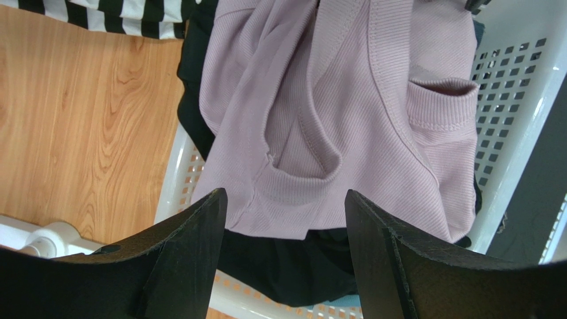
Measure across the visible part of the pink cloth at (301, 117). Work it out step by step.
Physical size ≈ 18.5 cm
Edges: (203, 116), (474, 121)
Size in the image = √((474 - 203)² + (121 - 116)²) = 271 px
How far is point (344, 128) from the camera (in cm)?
16.7
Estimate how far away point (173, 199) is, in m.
0.251
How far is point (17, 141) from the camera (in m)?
0.378
